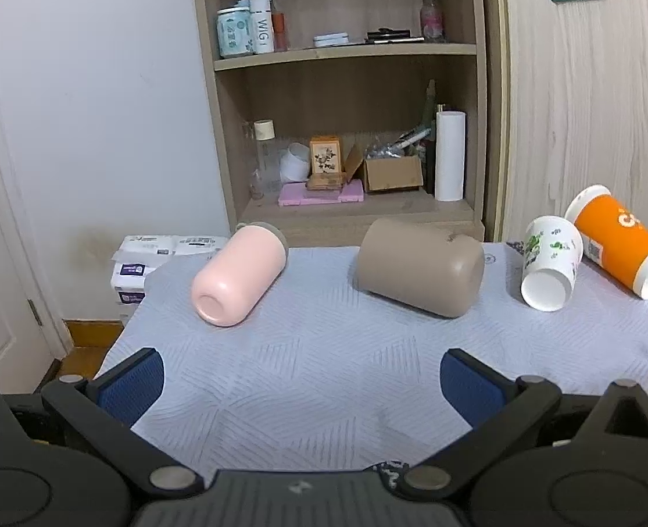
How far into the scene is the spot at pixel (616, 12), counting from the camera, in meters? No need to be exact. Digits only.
0.52
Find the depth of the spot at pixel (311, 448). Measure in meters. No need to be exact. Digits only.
0.27
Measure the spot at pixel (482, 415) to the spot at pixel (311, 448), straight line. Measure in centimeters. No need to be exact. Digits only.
19
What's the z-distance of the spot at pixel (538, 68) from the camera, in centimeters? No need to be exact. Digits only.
59
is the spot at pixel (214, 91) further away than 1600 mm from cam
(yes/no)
No.
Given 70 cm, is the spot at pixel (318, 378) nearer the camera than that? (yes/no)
Yes.
